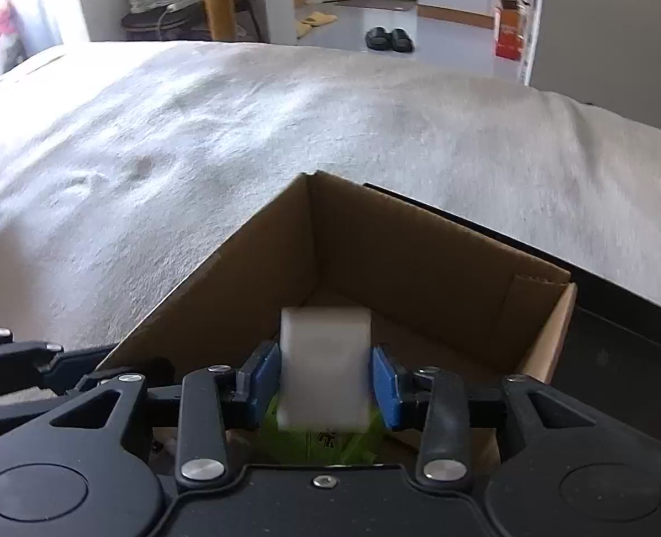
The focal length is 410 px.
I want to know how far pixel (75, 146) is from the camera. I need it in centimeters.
48.0
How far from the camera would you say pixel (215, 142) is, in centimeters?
44.4
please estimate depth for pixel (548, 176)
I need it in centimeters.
38.4
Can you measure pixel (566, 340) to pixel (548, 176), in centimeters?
21.5
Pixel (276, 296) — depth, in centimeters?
23.8
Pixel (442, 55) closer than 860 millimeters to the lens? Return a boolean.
False
